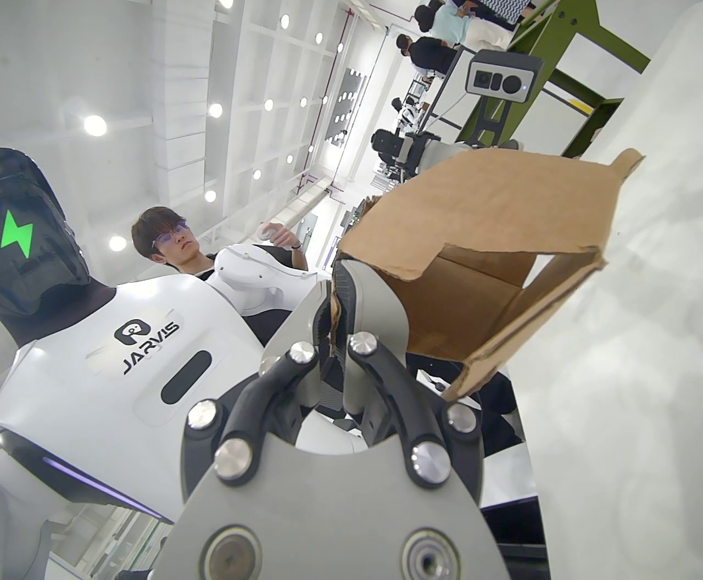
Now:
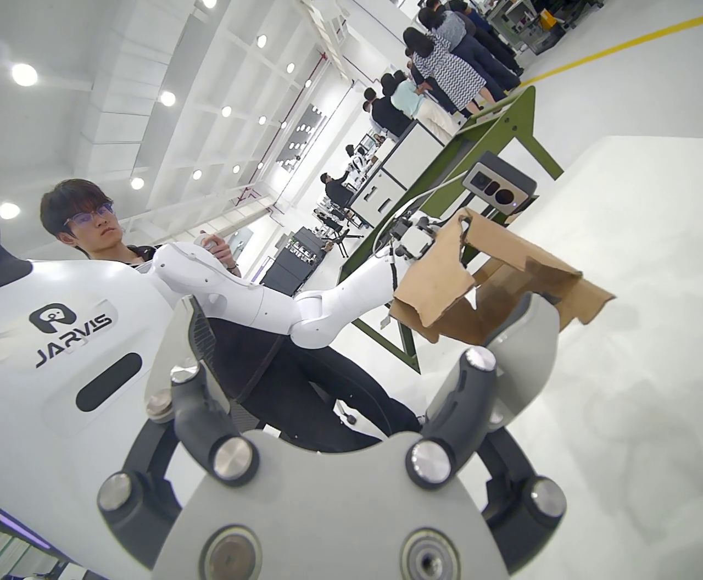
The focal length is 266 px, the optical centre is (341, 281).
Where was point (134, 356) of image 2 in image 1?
[204, 353]
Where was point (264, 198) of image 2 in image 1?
[321, 180]
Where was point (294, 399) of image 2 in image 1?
hidden
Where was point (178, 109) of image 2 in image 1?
[227, 117]
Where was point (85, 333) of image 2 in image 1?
[159, 340]
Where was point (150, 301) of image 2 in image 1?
[212, 303]
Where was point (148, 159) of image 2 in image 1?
[213, 171]
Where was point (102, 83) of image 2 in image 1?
[160, 112]
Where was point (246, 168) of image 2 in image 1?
[299, 155]
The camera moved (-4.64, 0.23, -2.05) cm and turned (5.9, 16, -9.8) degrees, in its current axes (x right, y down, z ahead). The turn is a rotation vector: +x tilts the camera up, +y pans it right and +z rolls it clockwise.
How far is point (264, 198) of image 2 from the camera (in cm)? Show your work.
Match in image 1: (321, 180)
Lens distortion: small
Without the rotation = (321, 180) rotated by (-5.9, -16, 9.8) degrees = (261, 198)
Parallax in x = 261 - 264 = -3 px, too small to triangulate
Estimated depth ≈ 598.2 cm
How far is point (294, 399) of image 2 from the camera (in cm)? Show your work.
Match in image 1: hidden, so can't triangulate
Estimated depth ≈ 81.9 cm
